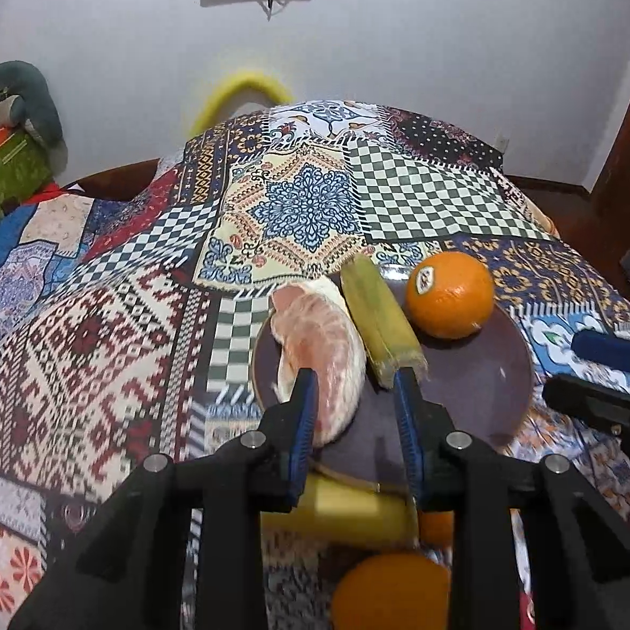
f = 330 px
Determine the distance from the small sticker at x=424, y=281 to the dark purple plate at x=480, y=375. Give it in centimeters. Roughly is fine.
~8 cm
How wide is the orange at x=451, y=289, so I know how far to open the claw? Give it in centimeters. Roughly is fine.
Around 6 cm, I'd say.
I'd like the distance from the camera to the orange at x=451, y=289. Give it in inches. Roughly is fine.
Around 9 in.
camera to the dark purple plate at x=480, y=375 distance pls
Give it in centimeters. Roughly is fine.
I'd estimate 22 cm.
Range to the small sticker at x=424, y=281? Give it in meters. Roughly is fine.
I'd say 0.22 m.
